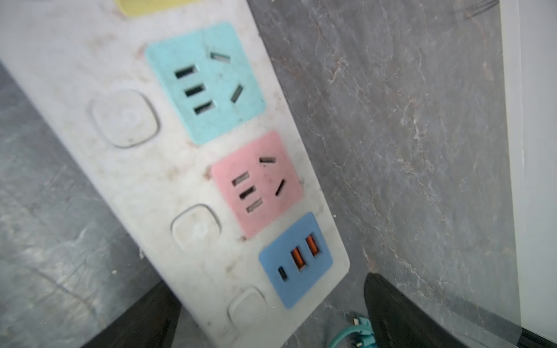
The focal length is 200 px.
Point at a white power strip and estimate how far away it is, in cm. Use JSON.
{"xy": [72, 46], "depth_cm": 5.6}
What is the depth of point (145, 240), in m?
0.067
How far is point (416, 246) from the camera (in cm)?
19.9
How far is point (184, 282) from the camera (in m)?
0.074
